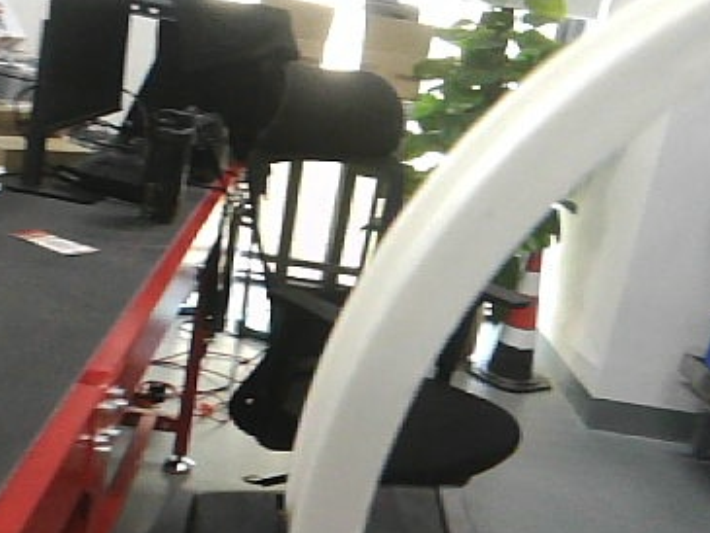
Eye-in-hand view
(1) Is it the case that pixel (549, 117) lies farther from the camera than pixel (650, 514)?
Solution: Nope.
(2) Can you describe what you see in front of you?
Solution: I see an office area with a black chair beside a desk, a green plant and a traffic cone behind it, and a curved white tube-like object crossing the foreground.
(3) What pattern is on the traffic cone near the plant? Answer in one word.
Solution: Stripes
(4) Give the range difference of pixel (106, 308) relative to pixel (53, 421). Answer in inches. Leave out the unit.
Solution: 12.8
(5) Say the depth of the curved white PVC pipe near (475, 187). Answer in inches. Leave out the unit.
Solution: 3.5
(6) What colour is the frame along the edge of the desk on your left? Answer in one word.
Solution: Red
